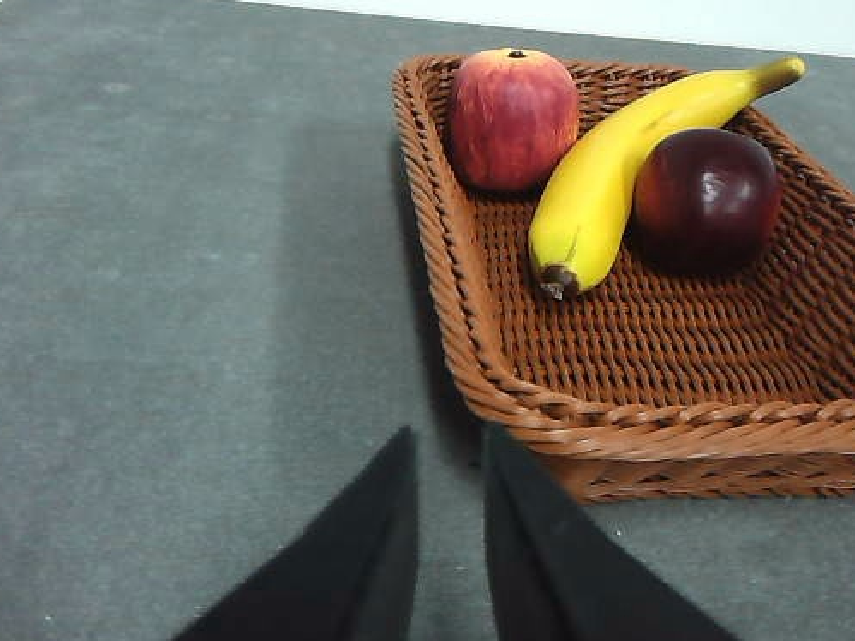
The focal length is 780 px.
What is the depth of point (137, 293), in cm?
33.0
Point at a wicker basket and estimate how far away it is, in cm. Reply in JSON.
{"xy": [663, 347], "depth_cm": 32.6}
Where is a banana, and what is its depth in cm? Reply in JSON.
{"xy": [612, 165], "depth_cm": 36.8}
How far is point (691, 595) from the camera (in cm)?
23.9
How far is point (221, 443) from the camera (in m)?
0.27
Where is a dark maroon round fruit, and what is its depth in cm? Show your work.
Location: (706, 192)
Endpoints: (705, 129), (705, 273)
Apparent size = 273 - 129 = 144 px
Real size ≈ 6.5 cm
Distance from the camera = focal length × real size / apparent size = 780 × 6.5 / 144 = 35.2 cm
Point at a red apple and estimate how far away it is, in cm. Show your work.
Location: (513, 117)
Endpoints: (513, 50), (513, 192)
Apparent size = 192 - 50 = 142 px
Real size ≈ 7.2 cm
Distance from the camera = focal length × real size / apparent size = 780 × 7.2 / 142 = 39.5 cm
